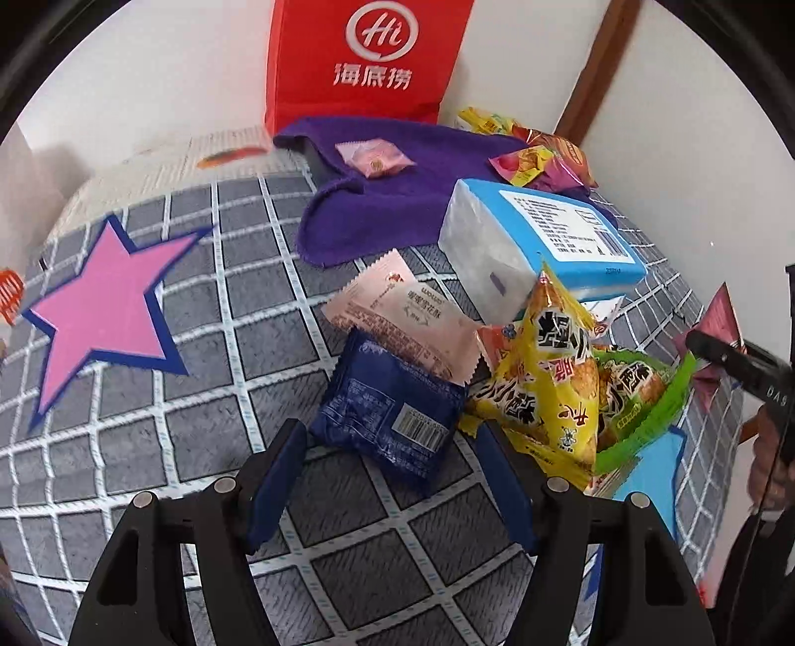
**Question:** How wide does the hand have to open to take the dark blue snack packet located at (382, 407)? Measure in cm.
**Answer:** 5.5 centimeters

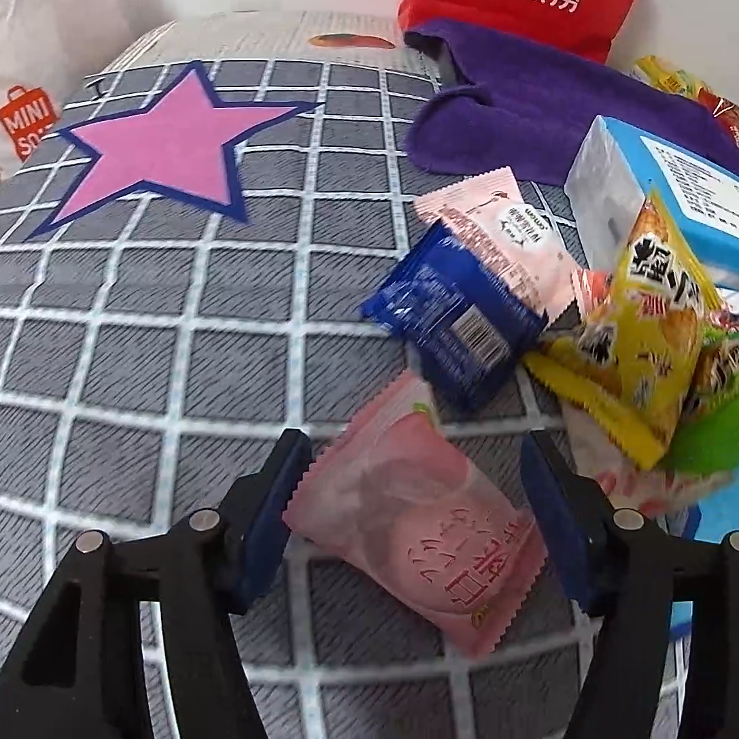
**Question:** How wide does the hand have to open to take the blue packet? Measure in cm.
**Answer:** 5.8 centimeters

